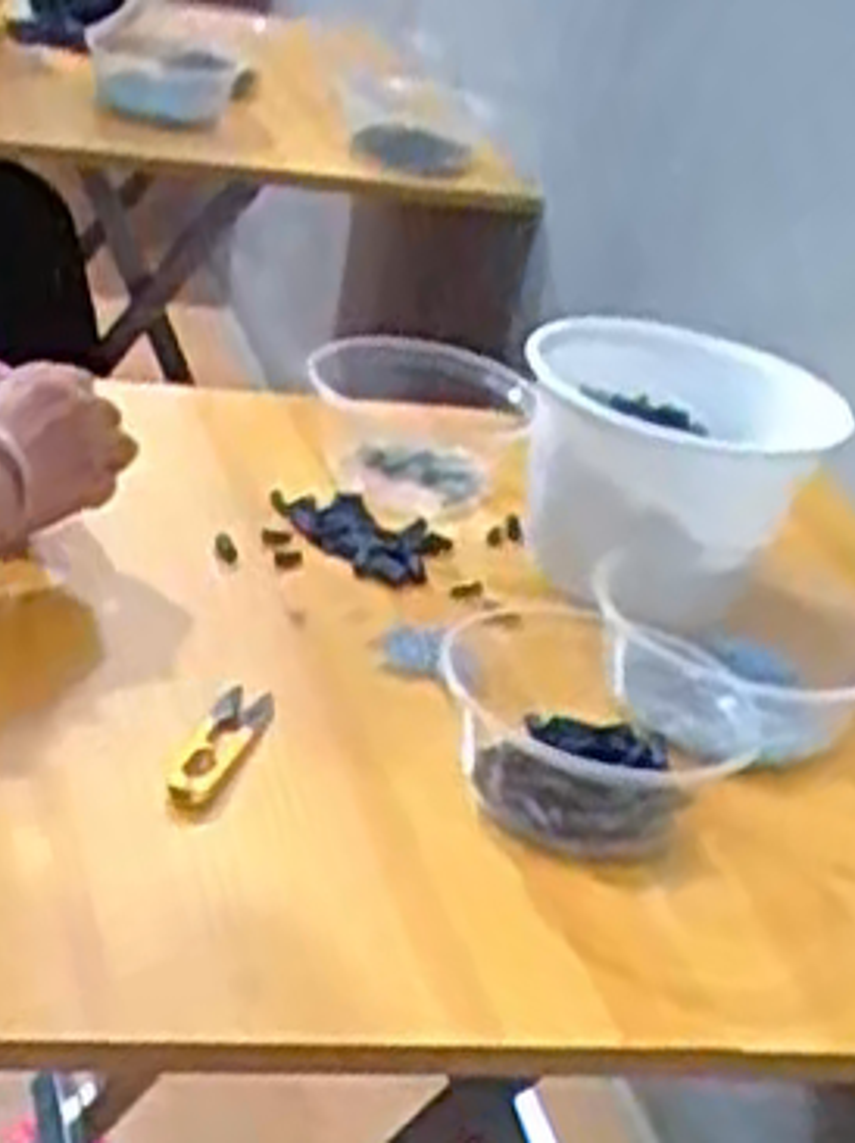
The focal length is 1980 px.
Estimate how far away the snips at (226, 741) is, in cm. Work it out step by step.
Edges: (266, 691), (180, 812)
Real span ≈ 6.6 cm
Span in the image = √((266 - 180)² + (812 - 691)²) = 148 px
Depth = focal length · real span / span in the image = 1980 · 6.6 / 148 = 88.3 cm
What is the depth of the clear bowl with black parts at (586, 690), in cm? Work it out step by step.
Edges: (461, 731), (760, 733)
Real span ≈ 13.6 cm
Span in the image = √((760 - 461)² + (733 - 731)²) = 299 px
Depth = focal length · real span / span in the image = 1980 · 13.6 / 299 = 90.1 cm
